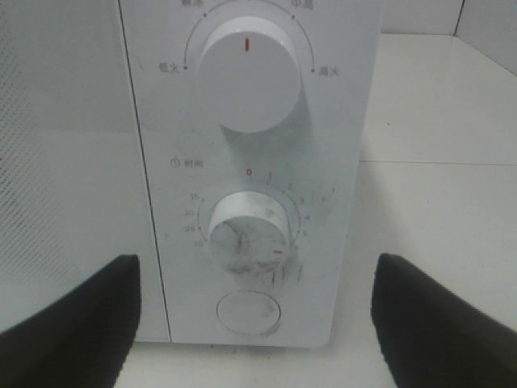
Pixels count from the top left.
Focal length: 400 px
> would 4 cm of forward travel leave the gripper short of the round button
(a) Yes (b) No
a
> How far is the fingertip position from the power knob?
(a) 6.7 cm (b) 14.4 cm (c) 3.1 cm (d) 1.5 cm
a
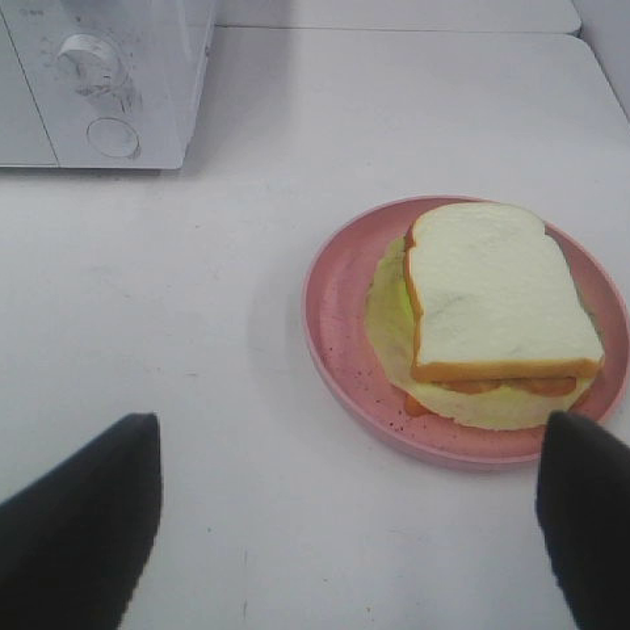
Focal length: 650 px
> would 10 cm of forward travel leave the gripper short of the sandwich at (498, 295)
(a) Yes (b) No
a
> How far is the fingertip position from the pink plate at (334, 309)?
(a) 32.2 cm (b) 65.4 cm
a
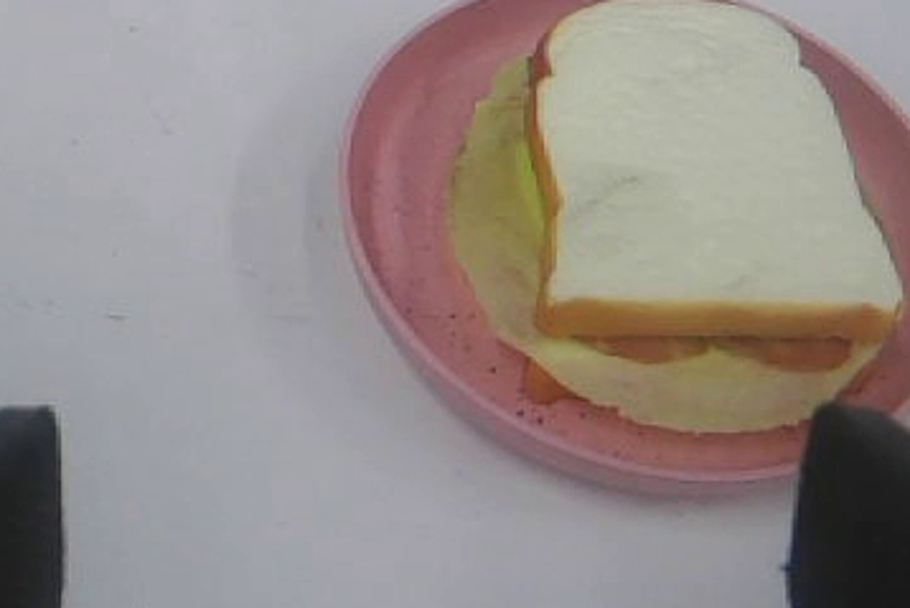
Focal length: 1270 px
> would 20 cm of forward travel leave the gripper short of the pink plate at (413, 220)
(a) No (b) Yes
b
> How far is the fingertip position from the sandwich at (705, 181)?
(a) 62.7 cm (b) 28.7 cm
b
